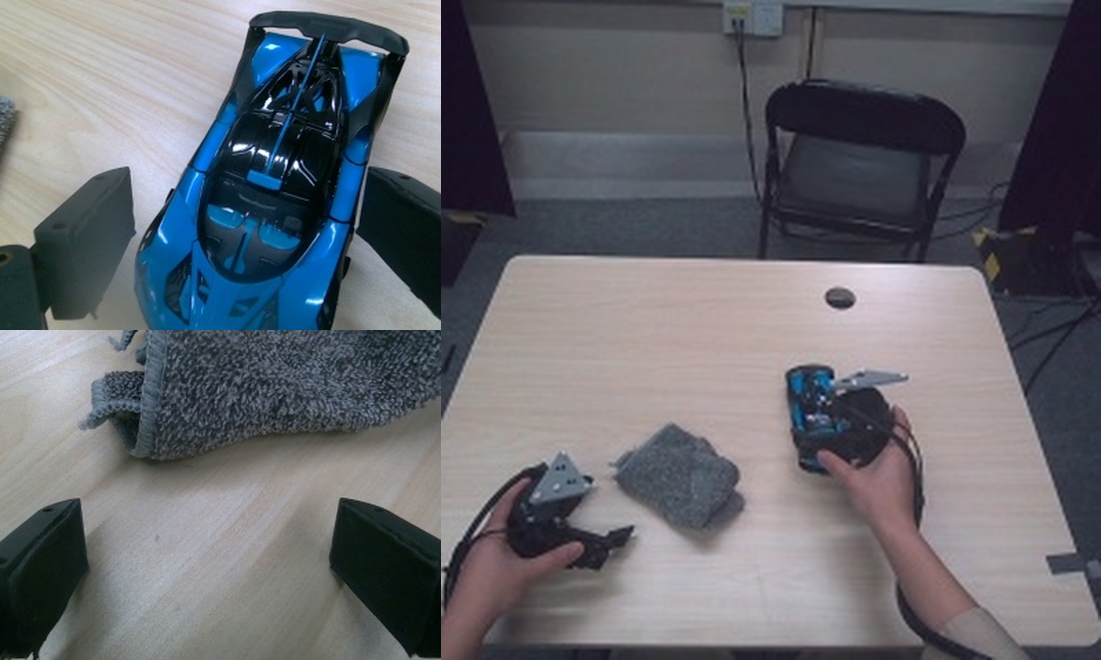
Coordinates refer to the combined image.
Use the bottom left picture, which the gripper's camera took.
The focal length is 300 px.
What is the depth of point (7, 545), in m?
0.065
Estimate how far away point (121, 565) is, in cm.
10.1
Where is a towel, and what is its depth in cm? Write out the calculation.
Location: (300, 377)
Endpoints: (91, 395), (439, 395)
Apparent size = 439 - 91 = 348 px
Real size: about 12.7 cm
Depth = focal length * real size / apparent size = 300 * 12.7 / 348 = 10.9 cm
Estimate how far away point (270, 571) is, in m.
0.100
